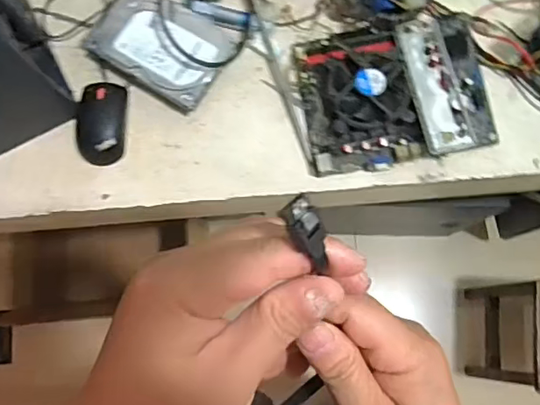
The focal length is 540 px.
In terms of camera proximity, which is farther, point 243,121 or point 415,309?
point 415,309

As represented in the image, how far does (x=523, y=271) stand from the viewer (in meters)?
1.35

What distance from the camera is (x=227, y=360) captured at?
201mm

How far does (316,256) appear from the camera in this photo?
0.20 meters

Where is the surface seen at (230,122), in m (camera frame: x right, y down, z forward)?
(-0.046, -0.095, 0.641)

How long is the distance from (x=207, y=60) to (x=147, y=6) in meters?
0.10

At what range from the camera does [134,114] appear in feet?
2.11

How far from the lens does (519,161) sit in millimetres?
618

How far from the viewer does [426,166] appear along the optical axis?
0.62m

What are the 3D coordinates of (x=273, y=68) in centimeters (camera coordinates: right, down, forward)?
(0.4, -15.9, 64.3)

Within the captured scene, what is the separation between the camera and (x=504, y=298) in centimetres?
118.1

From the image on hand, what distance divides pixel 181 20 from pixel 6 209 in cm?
29.5

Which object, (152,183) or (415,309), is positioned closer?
(152,183)

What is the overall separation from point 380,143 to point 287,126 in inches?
4.37

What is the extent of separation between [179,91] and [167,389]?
1.501 feet

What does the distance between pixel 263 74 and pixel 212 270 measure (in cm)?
47.7

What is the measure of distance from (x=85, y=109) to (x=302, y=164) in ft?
0.85

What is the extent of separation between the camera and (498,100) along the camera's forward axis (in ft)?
2.04

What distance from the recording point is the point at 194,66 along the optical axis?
608 mm

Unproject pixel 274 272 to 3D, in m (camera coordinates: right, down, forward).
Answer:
(0.002, 0.026, 0.204)
